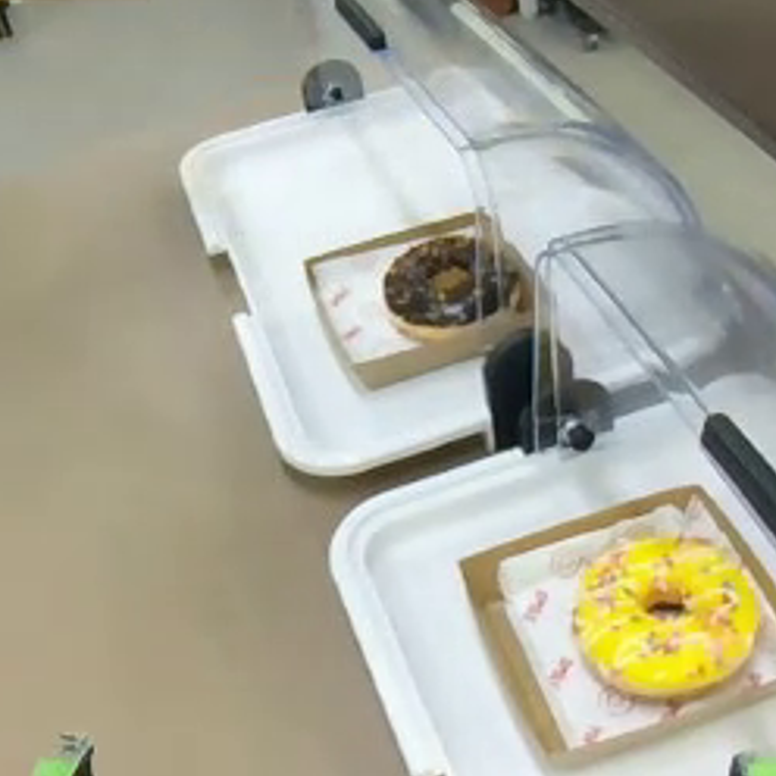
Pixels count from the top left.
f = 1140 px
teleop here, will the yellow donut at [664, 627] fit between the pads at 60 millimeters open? no
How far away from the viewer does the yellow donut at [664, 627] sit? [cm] 53.9 centimeters
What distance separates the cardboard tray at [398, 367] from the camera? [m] 0.726 meters
